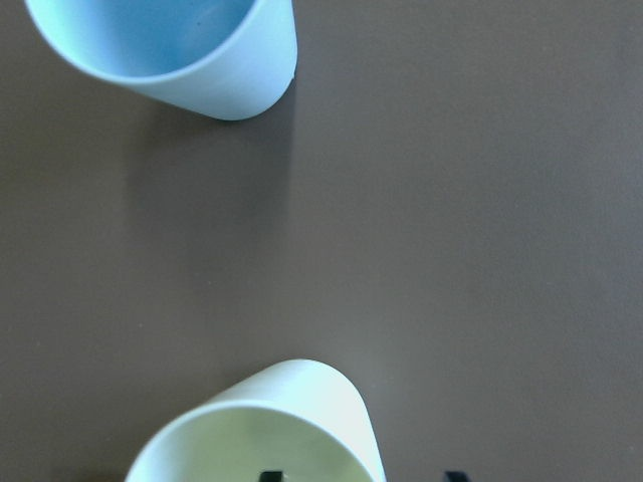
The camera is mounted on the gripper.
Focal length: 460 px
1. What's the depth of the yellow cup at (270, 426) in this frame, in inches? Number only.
8.2
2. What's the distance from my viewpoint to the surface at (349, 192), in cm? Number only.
20.2
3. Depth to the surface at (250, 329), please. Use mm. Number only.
208
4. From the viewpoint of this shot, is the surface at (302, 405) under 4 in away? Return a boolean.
False
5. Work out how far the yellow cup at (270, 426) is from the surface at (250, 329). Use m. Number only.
0.044
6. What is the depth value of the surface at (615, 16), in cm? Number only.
18.9
